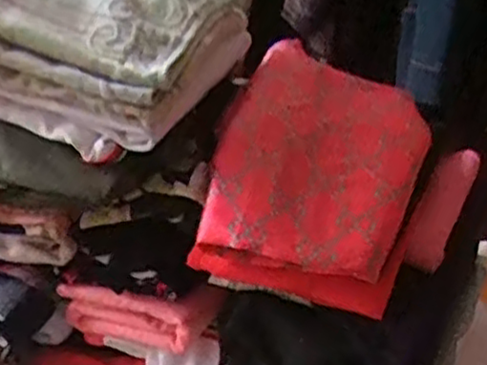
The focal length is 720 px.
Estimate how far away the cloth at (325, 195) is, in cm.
68.8
